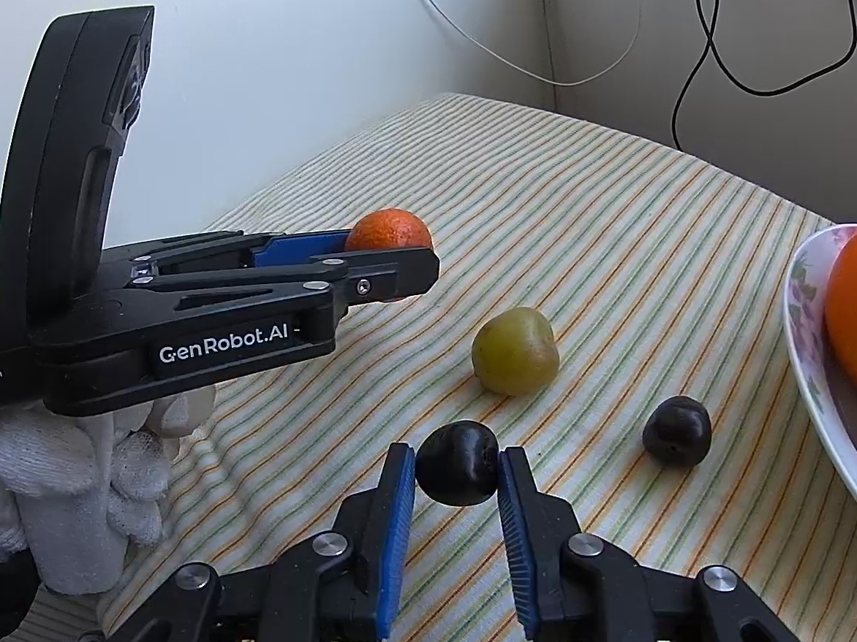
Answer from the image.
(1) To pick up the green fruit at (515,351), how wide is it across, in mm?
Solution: 32mm.
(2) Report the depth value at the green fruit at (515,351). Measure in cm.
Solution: 16.1cm.
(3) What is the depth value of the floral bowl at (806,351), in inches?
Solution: 5.0in.
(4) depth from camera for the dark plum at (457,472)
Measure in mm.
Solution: 114mm.
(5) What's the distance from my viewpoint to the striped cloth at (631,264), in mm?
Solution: 209mm.
